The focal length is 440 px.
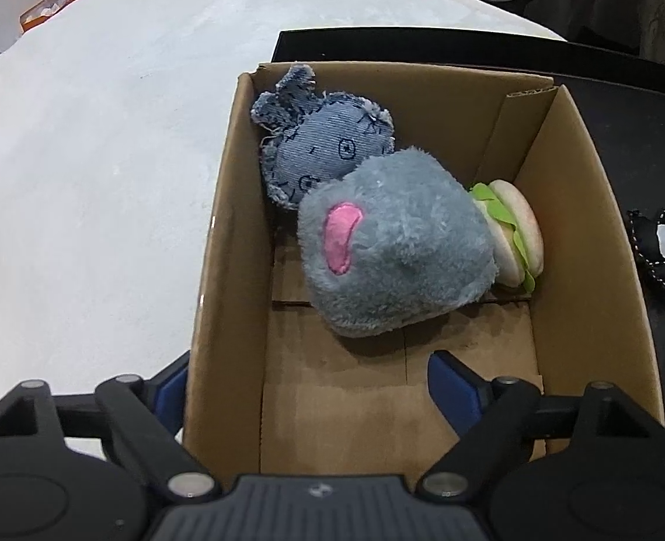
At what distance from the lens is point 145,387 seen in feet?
0.341

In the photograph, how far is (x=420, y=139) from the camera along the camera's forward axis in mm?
214

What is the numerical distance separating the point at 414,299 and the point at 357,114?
0.089 m

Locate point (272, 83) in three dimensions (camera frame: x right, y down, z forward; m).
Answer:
(-0.027, -0.085, 0.185)

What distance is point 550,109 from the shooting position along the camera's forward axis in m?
0.187

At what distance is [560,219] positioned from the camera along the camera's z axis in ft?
0.619

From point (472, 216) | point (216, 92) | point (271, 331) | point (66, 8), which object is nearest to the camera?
point (472, 216)

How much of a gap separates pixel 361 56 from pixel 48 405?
33.0 centimetres

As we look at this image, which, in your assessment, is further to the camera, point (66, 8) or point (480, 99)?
point (66, 8)

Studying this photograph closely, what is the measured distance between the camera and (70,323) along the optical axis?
0.240m

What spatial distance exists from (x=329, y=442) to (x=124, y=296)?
0.498 feet

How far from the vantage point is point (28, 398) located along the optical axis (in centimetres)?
7.8

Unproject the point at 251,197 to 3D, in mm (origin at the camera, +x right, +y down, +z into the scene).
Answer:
(-35, -31, 183)

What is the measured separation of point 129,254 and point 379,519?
0.831 ft

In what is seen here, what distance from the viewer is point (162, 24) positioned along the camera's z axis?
394mm

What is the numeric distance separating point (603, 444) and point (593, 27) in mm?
946

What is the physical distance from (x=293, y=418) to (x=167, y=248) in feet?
0.437

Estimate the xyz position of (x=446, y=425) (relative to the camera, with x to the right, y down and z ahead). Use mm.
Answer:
(57, 77, 200)

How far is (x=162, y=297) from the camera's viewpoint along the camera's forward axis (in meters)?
0.246

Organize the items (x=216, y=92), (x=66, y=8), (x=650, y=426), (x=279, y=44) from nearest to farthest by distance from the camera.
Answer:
(x=650, y=426)
(x=279, y=44)
(x=216, y=92)
(x=66, y=8)

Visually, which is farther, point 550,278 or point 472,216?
point 550,278

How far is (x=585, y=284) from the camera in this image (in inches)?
6.56

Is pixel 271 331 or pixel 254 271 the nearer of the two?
pixel 254 271
